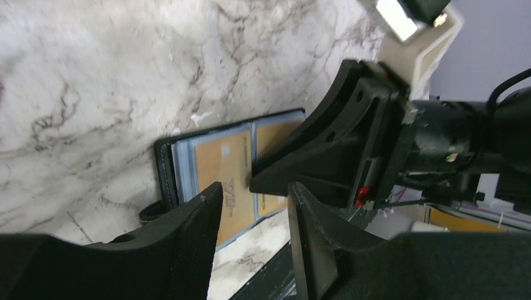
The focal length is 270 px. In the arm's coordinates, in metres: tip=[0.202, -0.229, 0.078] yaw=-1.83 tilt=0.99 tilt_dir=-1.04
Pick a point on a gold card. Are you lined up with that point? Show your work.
Gold card: pixel (223, 153)
Going straight down, the gripper lands at: (193, 165)
Error right in the picture ≈ 0.028 m
Error up in the picture ≈ 0.004 m
Picture right, in the arm's axes = (cos(yaw), sin(yaw)) = (cos(-1.83), sin(-1.83)) = (-0.256, -0.967)
Picture up, in the arm's axes = (-sin(yaw), cos(yaw)) = (0.967, -0.256)
Move = error right * picture right + error up * picture up = 0.028 * (-0.256, -0.967) + 0.004 * (0.967, -0.256) = (-0.003, -0.028) m
New position = tip + move = (0.202, -0.229) + (-0.003, -0.028) = (0.199, -0.257) m
Length of the move = sqrt((-0.003)^2 + (-0.028)^2) = 0.028 m
Lined up (within 0.02 m)? 0.028 >= 0.02, so no
